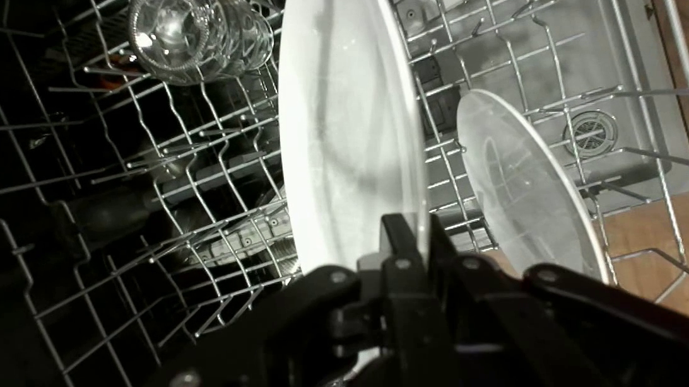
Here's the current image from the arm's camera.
Find the depth of pixel column 135, row 153.
A) 176.9 centimeters
B) 52.2 centimeters
C) 96.1 centimeters
D) 28.3 centimeters
B
Find the depth of pixel column 252, row 129.
A) 48.3 centimeters
B) 98.6 centimeters
A
Find the depth of pixel column 55, row 118.
A) 157.9 centimeters
B) 72.4 centimeters
C) 106.9 centimeters
D) 49.0 centimeters
D
Find the depth of pixel column 220, row 234.
A) 83.2 centimeters
B) 137.2 centimeters
C) 226.3 centimeters
D) 50.4 centimeters
D
